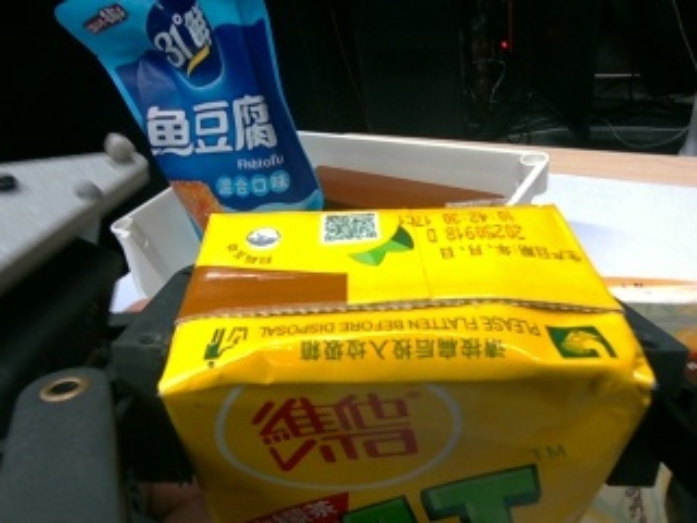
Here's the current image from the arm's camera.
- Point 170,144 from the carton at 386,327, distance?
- about 0.338 metres
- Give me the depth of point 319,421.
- about 0.066 metres
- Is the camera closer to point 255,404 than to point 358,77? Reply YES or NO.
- YES
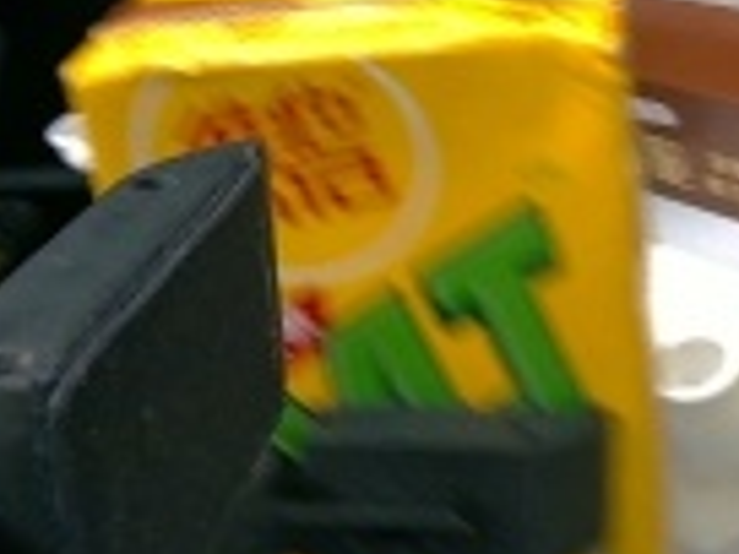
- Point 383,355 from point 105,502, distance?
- about 0.085 metres
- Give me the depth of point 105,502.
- about 0.073 metres
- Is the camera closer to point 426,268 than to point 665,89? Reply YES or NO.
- YES
